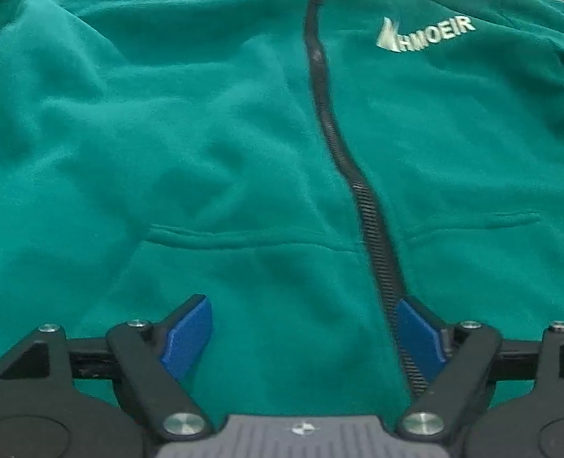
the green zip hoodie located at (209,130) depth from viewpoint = 22.9 cm
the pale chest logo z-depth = 35.1 cm
